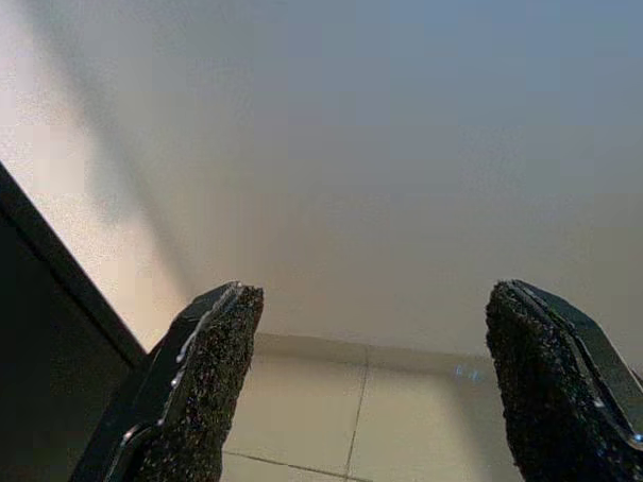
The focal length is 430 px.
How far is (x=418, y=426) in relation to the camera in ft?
2.756

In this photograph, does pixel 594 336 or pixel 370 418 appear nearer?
pixel 594 336

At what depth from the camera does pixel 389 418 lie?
2.828 ft

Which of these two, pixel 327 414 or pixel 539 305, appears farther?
pixel 327 414

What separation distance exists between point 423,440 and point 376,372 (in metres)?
0.177

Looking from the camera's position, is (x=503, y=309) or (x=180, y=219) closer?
(x=503, y=309)

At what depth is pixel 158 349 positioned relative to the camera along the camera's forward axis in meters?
0.076

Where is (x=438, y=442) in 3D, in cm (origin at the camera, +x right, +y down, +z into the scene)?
(22.1, 38.2, 81.3)

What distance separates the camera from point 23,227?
0.596m

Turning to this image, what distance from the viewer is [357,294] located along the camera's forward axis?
81.9cm

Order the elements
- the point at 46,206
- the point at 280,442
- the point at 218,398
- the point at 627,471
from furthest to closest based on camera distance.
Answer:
the point at 280,442 > the point at 46,206 > the point at 218,398 > the point at 627,471

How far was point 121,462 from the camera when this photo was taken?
59 mm

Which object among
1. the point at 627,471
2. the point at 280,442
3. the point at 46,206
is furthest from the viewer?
the point at 280,442

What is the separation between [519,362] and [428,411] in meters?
0.852

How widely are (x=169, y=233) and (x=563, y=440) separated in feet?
2.626

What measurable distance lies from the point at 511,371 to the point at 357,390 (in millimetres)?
874

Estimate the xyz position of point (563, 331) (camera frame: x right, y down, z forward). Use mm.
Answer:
(44, 17, 79)

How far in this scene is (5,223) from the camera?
1.883 ft

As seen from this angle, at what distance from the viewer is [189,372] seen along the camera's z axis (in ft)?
0.240

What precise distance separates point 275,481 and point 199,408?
33.15 inches

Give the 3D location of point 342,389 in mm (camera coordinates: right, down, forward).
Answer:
(45, 317, 923)

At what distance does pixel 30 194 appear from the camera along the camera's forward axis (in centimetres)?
61.8

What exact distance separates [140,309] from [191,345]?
82.5 centimetres
